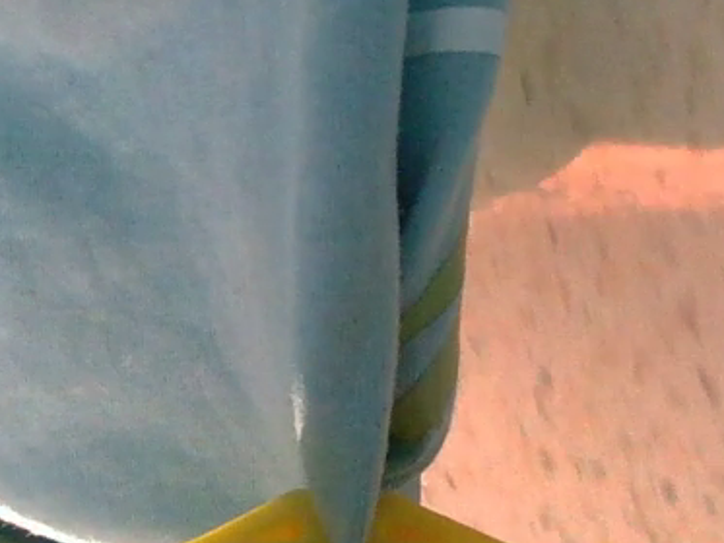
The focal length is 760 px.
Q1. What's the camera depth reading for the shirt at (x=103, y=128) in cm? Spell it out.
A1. thirteen centimetres

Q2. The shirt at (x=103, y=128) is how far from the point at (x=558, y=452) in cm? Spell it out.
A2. eleven centimetres

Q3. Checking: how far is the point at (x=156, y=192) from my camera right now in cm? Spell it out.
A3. thirteen centimetres

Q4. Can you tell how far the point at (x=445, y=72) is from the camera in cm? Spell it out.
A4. nine centimetres

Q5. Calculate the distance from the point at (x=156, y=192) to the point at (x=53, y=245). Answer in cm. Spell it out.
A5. three centimetres

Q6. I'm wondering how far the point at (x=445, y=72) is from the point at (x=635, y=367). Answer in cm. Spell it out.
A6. seven centimetres

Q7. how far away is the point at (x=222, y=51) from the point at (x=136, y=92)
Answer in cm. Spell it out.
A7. two centimetres

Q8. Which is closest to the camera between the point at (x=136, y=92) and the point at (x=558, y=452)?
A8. the point at (x=136, y=92)

